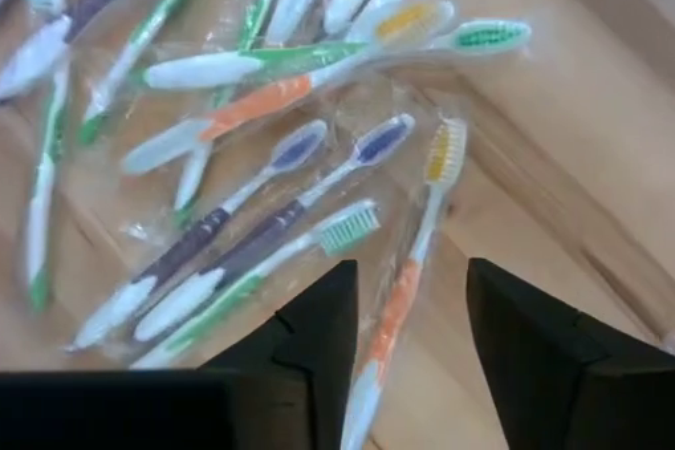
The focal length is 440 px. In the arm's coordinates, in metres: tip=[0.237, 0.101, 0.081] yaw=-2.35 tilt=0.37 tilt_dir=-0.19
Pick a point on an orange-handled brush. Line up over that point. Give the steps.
Orange-handled brush: at (403, 284)
Where the gripper would land: (447, 240)
Error right in the image ≈ -0.021 m
Error up in the image ≈ -0.020 m
Image right, in the arm's axes = (cos(yaw), sin(yaw)) = (cos(-2.35), sin(-2.35)) = (-0.703, -0.711)
Image up, in the arm's axes = (-sin(yaw), cos(yaw)) = (0.711, -0.703)
Move = error right · image right + error up · image up = -0.021 · (-0.703, -0.711) + (-0.020) · (0.711, -0.703) = (0.001, 0.029) m
New position = tip + move = (0.237, 0.101) + (0.001, 0.029) = (0.238, 0.130) m
Length of the move = √(0.001² + 0.029²) = 0.029 m
Already lined up (within 0.02 m)? 0.029 ≥ 0.02, so no
